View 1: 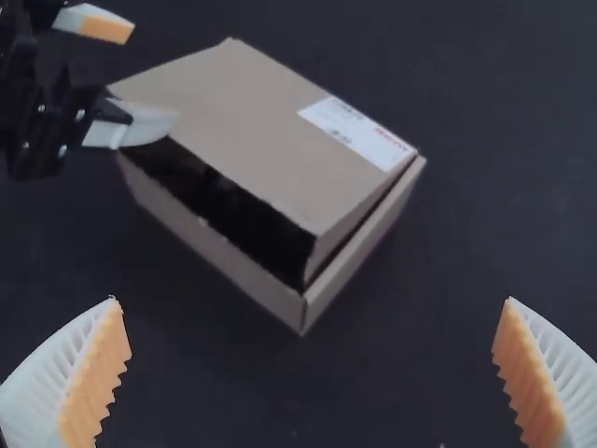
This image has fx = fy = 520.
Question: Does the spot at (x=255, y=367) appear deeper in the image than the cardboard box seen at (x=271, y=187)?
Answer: yes

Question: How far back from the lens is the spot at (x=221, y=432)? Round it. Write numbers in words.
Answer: thirty-six centimetres

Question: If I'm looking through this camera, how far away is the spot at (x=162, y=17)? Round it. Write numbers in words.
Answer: fifty centimetres

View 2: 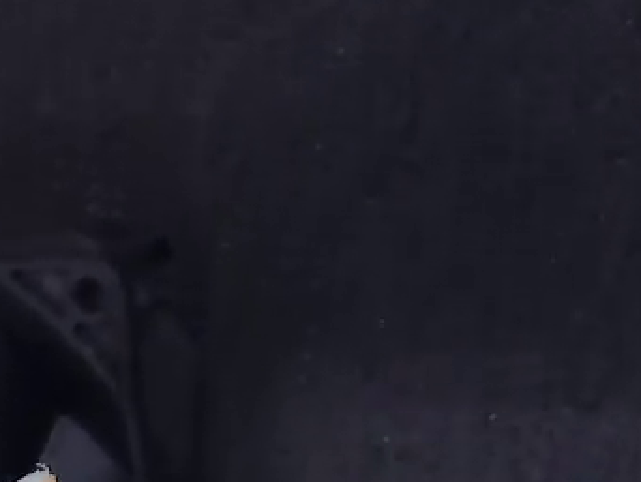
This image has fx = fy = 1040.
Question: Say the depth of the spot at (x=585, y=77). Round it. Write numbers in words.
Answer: fourteen centimetres

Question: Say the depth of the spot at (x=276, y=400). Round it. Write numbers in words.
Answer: sixteen centimetres

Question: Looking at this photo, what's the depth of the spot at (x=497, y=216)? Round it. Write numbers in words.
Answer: fifteen centimetres

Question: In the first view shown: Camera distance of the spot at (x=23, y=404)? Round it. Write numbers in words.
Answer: nine centimetres

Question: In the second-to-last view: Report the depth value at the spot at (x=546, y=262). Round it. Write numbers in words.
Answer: forty centimetres

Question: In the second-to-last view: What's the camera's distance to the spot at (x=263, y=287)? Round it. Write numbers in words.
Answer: thirty-five centimetres

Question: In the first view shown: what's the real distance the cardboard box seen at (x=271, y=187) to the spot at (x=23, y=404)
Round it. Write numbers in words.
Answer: twenty-one centimetres

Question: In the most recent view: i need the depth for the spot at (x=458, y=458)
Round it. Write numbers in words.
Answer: fifteen centimetres

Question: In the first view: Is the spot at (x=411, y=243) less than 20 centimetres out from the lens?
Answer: no

